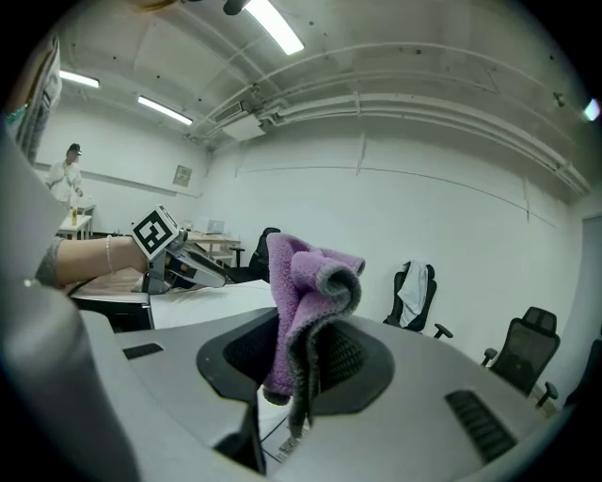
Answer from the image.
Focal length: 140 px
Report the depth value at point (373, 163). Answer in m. 1.59 m.
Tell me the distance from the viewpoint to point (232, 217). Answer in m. 2.86 m.
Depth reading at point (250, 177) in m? 2.71 m.
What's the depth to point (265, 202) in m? 2.42 m.
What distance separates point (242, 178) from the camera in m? 2.85 m.
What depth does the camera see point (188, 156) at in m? 3.19 m.
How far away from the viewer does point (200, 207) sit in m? 3.76 m.
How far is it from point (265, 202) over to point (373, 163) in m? 1.80 m.
